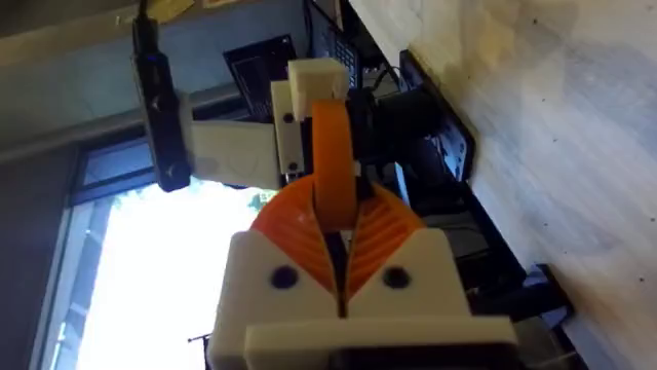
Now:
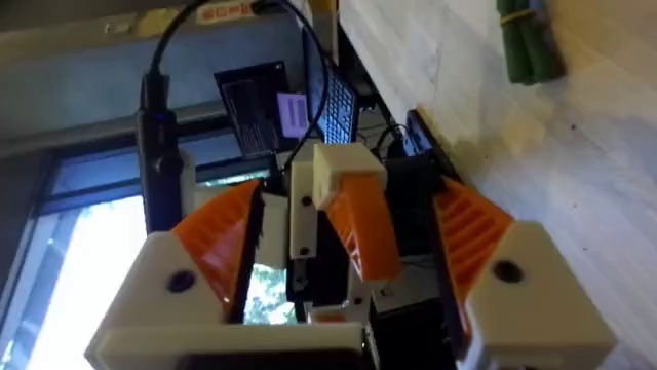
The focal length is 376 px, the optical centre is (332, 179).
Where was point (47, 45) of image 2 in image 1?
[63, 41]
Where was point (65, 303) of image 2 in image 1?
[106, 286]
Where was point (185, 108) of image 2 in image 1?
[200, 92]
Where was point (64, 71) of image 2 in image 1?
[81, 66]
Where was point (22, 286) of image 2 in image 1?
[66, 272]
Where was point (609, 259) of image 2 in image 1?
[573, 144]
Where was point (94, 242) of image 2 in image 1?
[127, 227]
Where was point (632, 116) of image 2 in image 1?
out of view
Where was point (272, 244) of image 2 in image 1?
[266, 163]
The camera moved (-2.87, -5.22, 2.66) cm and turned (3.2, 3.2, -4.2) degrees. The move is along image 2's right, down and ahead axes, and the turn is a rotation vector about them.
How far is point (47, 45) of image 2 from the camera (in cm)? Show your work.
In image 1: (63, 41)
Lens distortion: small
Without the rotation = (63, 41) rotated by (-3.2, -3.2, 4.2) degrees = (46, 39)
Parallax in y = 39 - 45 = -6 px, too small to triangulate
Depth ≈ 264.9 cm
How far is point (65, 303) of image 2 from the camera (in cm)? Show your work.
In image 1: (106, 286)
Lens distortion: small
Without the rotation = (106, 286) rotated by (-3.2, -3.2, 4.2) degrees = (64, 295)
Parallax in y = 295 - 303 = -8 px, too small to triangulate
Depth ≈ 269.4 cm
